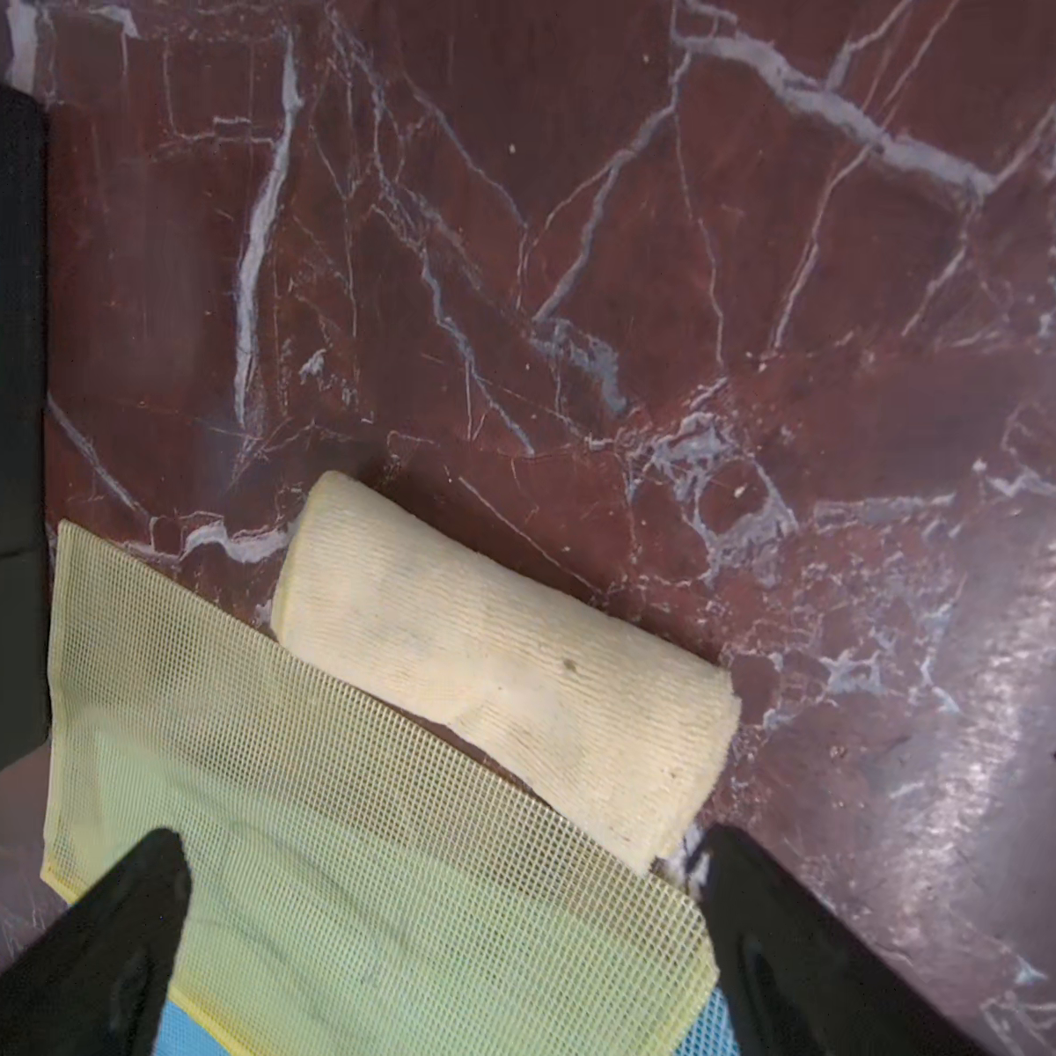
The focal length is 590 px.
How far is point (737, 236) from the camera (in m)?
0.163
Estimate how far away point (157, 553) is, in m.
0.296
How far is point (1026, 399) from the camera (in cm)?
14.4
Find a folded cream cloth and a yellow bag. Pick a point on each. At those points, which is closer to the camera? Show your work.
Folded cream cloth: at (505, 658), depth ≈ 19.3 cm
Yellow bag: at (341, 822), depth ≈ 27.8 cm
Compare the depths: 19.3 < 27.8
Answer: folded cream cloth
